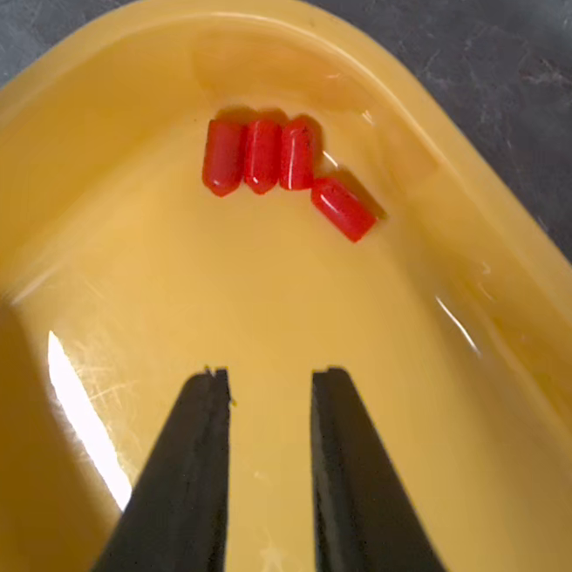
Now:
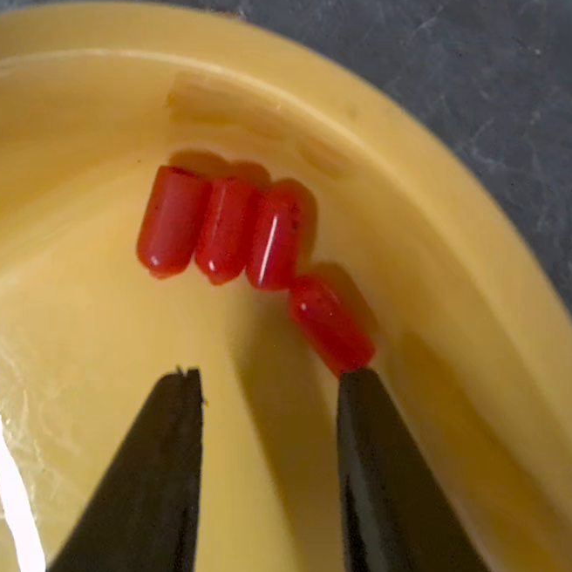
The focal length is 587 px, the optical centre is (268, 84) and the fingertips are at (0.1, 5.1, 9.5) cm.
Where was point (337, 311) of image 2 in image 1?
[347, 198]
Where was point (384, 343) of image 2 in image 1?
[384, 217]
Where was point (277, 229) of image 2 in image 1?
[296, 148]
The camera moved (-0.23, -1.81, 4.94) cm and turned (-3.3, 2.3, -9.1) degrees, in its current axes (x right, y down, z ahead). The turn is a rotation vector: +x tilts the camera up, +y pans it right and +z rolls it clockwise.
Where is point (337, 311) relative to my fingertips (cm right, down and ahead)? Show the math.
In image 1: (347, 198)
Lens distortion: small
With the camera's turn undone = (347, 198) rotated by (3.3, -2.3, 9.1) degrees = (306, 172)
Disparity in y = 172 - 311 = -139 px
Pixels from centre = 172 - 84 = 88 px
Depth = (focal length * move down - pixels from centre * move ahead) / disparity = (587 * (-1.81) - 88 * 4.94) / (-139) = (-1062.47 - 434.72) / (-139) = -1497.19 / (-139) = 10.8 cm
Right of the camera ≈ 1.3 cm
Down from the camera ≈ 3.9 cm
Offset = (right, down, depth) - fingertips = (1.3, 3.9, 10.8) - (0.1, 5.1, 9.5) = (1.2, -1.2, 1.3) cm
Would closing now pinch that exact spot? no
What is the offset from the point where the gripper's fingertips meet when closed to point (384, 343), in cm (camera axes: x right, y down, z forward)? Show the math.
In image 1: (384, 217)
Lens distortion: small
With the camera's turn undone = (384, 217) rotated by (3.3, -2.3, 9.1) degrees = (339, 196)
Disparity in y = 196 - 343 = -147 px
Pixels from centre = 196 - 84 = 112 px
Depth = (focal length * move down - pixels from centre * move ahead) / disparity = (587 * (-1.81) - 112 * 4.94) / (-147) = (-1062.47 - 553.28) / (-147) = -1615.75 / (-147) = 11.0 cm
Right of the camera ≈ 2.2 cm
Down from the camera ≈ 4.5 cm
Offset = (right, down, depth) - fingertips = (2.2, 4.5, 11.0) - (0.1, 5.1, 9.5) = (2.1, -0.6, 1.5) cm
Would closing now pinch that exact spot? no
